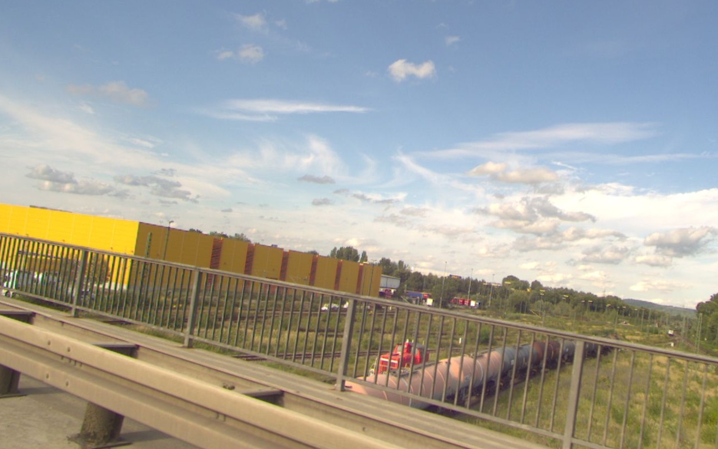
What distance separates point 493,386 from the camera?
5621 centimetres

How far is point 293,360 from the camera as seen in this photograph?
203 ft

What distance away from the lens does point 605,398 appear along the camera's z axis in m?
57.8

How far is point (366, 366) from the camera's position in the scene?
2513 inches

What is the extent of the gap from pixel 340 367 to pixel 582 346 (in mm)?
57526

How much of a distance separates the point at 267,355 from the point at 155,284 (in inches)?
2277

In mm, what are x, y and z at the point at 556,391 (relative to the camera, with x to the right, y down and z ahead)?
(21827, 17787, 61132)

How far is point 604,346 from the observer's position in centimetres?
455

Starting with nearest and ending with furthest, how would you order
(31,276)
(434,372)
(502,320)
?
(502,320)
(31,276)
(434,372)

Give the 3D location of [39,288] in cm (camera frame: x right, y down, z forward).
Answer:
(-486, 97, 964)

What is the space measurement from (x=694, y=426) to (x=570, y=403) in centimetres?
1144

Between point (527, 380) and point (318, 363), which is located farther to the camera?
point (527, 380)

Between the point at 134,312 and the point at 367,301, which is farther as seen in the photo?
the point at 134,312

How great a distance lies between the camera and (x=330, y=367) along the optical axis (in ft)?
192

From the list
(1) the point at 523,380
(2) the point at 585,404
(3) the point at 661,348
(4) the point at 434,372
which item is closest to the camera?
(3) the point at 661,348

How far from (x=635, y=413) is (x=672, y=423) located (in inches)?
139

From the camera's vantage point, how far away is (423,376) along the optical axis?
3808 cm

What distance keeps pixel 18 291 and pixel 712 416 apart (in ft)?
196

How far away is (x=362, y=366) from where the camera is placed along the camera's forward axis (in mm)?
63683

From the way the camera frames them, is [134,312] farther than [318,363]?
No

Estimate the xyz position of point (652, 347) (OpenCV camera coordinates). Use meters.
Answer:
(2.32, 0.93, 4.29)

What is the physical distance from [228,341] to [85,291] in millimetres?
3035

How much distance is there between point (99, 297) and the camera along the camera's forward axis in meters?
8.89
